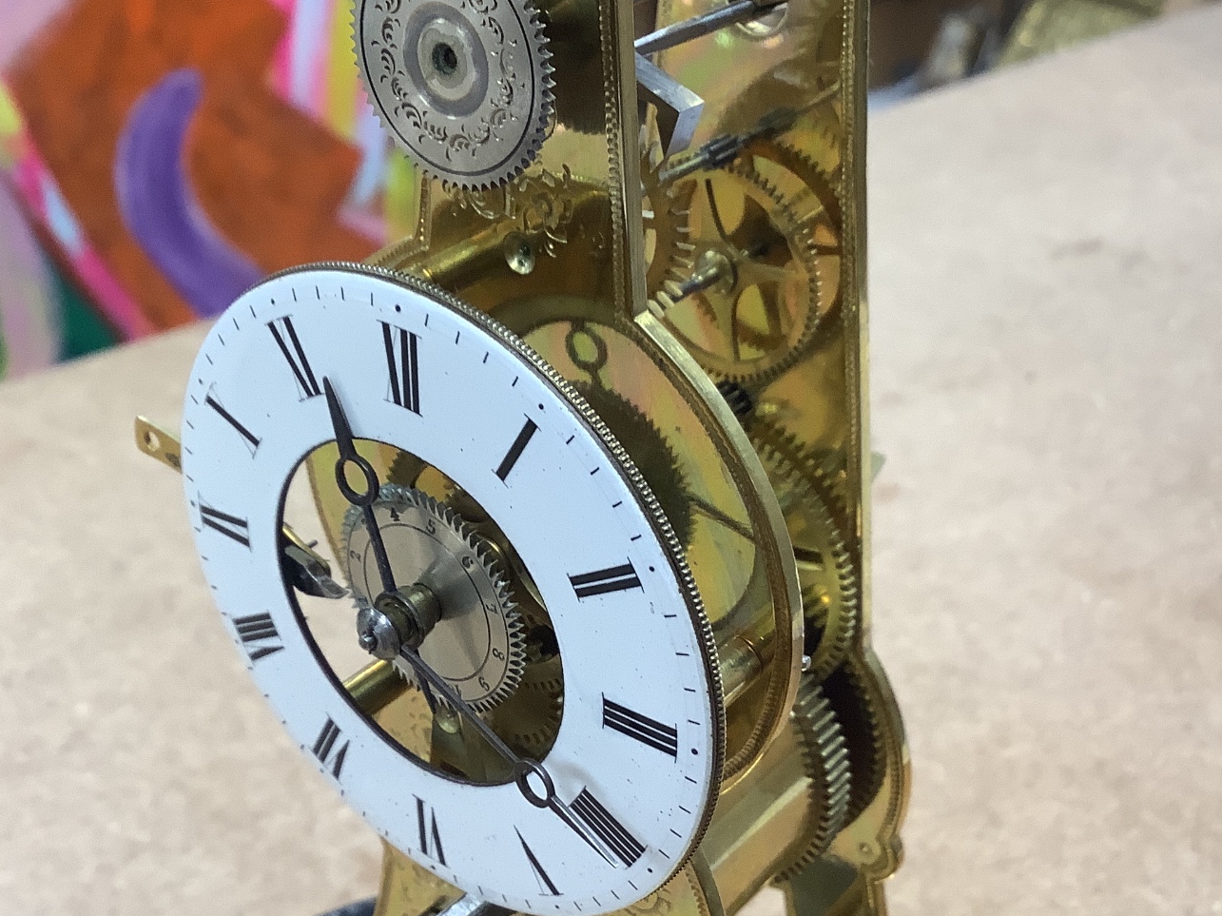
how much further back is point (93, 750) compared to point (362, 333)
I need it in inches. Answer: 7.6 inches
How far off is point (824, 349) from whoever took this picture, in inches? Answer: 14.1 inches
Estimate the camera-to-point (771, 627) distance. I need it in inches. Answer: 13.0 inches
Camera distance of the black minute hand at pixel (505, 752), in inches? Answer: 13.2 inches
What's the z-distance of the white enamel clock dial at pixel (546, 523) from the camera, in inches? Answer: 12.4 inches
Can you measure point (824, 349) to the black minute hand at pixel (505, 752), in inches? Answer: 2.9 inches
